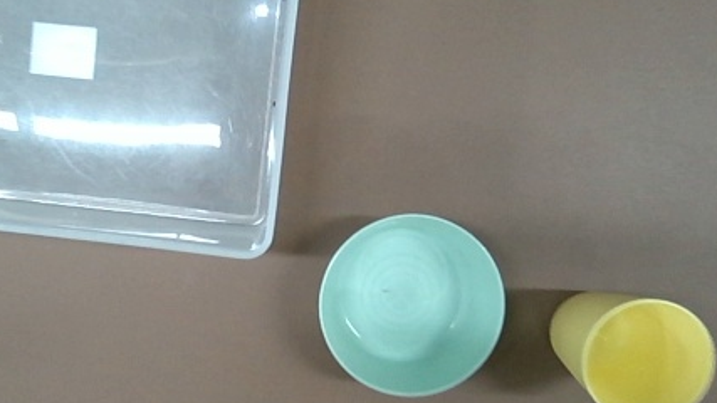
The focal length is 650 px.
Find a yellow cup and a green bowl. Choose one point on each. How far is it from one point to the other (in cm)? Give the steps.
Yellow cup: at (638, 351), depth ≈ 43.6 cm
Green bowl: at (413, 293), depth ≈ 46.2 cm
Difference in the image plane ≈ 15.2 cm
Depth difference = 46.2 - 43.6 = 2.6 cm
Distance = √(difference in the image plane² + depth difference²) = √(15.2² + 2.6²) = 15.4 cm
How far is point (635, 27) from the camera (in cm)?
44.1
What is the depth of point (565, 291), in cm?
46.0
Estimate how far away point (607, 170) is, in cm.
45.1
